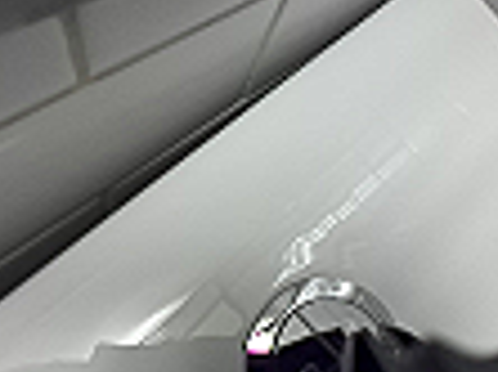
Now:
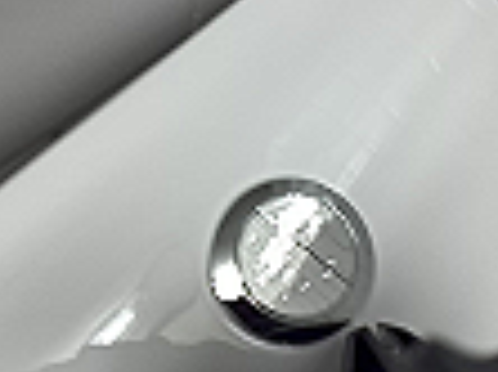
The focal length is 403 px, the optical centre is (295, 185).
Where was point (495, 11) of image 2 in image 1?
out of view
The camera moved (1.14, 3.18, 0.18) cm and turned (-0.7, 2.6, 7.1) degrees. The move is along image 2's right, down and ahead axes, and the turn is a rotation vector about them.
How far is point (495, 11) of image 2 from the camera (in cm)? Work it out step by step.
Same point in image 1: out of view, so can't triangulate
Estimated depth ≈ 23.1 cm
